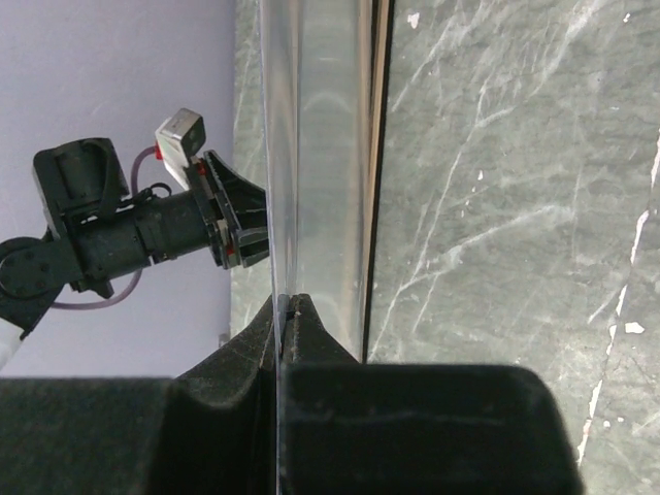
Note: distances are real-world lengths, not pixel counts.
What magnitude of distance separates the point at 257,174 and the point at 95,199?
23.9 cm

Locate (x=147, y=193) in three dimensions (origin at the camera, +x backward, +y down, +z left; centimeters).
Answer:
(-39.9, -4.9, 16.6)

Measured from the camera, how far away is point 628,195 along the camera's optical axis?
0.24m

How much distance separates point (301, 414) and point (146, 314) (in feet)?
2.16

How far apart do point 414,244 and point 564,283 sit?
0.12 meters

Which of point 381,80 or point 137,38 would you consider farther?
point 137,38

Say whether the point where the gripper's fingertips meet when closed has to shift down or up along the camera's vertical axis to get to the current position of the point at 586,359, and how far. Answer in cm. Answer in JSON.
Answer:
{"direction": "down", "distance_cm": 4.8}

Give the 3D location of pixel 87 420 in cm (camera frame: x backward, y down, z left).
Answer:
(-3.1, 1.2, 1.7)

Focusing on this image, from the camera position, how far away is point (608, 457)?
265mm

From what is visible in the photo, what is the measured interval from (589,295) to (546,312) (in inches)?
1.15

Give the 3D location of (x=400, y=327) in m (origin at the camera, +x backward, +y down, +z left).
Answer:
(-0.392, 0.069, -0.061)

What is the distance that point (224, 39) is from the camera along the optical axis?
59.5cm

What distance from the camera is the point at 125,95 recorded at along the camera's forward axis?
541mm

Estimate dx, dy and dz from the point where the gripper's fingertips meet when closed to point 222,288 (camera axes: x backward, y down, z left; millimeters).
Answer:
(-543, 46, 156)

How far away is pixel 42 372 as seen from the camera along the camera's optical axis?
22.15 inches

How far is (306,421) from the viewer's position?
3.1 centimetres

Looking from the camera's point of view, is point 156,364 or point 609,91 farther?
point 156,364

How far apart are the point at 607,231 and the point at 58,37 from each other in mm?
566

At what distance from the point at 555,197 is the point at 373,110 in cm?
17.7

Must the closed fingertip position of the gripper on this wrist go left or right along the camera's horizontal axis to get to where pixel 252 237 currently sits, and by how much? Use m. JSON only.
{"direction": "left", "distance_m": 0.058}

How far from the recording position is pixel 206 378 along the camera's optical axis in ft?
0.25

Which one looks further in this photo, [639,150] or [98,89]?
[98,89]

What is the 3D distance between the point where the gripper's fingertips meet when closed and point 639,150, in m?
0.20

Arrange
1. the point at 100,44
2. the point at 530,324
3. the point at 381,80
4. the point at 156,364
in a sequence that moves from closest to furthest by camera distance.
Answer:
1. the point at 530,324
2. the point at 381,80
3. the point at 100,44
4. the point at 156,364

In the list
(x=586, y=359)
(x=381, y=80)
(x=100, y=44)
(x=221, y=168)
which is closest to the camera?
(x=586, y=359)

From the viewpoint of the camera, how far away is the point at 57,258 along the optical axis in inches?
13.56

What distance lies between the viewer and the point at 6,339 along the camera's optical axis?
12.71 inches
